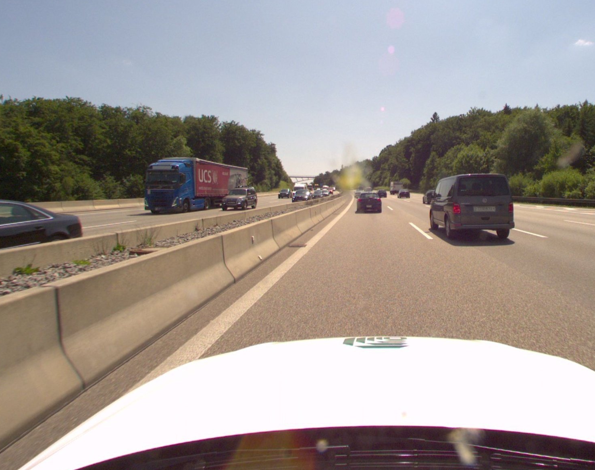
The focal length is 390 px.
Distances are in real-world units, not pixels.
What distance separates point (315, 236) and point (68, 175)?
85991mm

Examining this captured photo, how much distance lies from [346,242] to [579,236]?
716 cm

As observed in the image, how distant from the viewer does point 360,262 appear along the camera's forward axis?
841 centimetres

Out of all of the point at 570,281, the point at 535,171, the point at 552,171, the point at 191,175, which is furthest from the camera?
the point at 535,171

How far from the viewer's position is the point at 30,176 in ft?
257

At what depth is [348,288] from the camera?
6.24m

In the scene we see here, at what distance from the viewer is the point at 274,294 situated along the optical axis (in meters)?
6.16

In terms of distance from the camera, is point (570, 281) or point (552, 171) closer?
point (570, 281)

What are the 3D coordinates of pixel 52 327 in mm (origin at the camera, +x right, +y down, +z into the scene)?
(-1770, 656, 3427)

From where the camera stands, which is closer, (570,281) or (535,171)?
(570,281)

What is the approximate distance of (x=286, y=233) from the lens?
11839 millimetres

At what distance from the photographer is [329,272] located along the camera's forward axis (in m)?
7.56

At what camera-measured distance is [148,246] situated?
8041mm

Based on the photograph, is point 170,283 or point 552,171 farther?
point 552,171

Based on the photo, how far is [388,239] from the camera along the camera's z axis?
11845mm

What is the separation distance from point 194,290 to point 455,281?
3.99 metres

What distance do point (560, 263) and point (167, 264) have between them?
7050mm

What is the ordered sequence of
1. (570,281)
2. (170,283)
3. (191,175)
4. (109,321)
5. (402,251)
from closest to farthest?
(109,321)
(170,283)
(570,281)
(402,251)
(191,175)

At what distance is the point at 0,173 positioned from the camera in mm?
78387

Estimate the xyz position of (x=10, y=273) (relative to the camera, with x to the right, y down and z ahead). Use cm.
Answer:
(-336, 40, 556)

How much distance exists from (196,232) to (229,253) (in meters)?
3.35

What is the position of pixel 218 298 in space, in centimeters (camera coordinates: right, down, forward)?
(-105, 86, 607)

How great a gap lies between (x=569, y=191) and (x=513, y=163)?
21040mm
